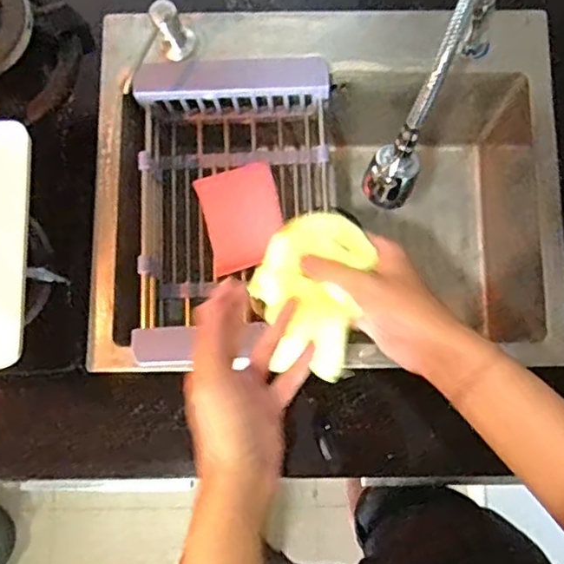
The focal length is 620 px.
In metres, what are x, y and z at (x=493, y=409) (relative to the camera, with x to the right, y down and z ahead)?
(0.151, 0.091, 0.435)

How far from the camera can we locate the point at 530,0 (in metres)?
0.71

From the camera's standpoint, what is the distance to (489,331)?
0.78m

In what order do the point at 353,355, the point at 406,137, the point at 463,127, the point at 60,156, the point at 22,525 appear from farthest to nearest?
the point at 22,525 > the point at 463,127 > the point at 60,156 > the point at 353,355 > the point at 406,137

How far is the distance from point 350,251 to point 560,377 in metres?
0.36

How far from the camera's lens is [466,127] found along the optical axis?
78.5 centimetres

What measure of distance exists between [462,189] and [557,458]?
0.48 meters

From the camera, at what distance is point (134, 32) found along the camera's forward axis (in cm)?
68.7

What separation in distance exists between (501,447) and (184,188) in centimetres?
46.2

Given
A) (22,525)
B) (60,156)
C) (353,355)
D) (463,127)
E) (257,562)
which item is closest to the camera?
(257,562)

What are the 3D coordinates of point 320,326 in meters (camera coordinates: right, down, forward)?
(0.032, 0.037, 0.509)

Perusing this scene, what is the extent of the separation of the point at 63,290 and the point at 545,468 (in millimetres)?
481

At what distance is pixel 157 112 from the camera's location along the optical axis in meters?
0.74

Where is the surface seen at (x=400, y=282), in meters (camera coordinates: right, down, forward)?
(0.090, 0.000, 0.469)

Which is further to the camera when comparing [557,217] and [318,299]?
[557,217]

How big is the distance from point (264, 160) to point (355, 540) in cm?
76.4

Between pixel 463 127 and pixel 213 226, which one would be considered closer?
pixel 213 226

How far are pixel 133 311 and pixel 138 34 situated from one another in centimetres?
30.2

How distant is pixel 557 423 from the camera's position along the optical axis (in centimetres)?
41.6

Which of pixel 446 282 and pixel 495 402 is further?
pixel 446 282

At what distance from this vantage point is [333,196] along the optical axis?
84.3 cm

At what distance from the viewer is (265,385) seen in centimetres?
48.9

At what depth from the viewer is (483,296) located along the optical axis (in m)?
0.79
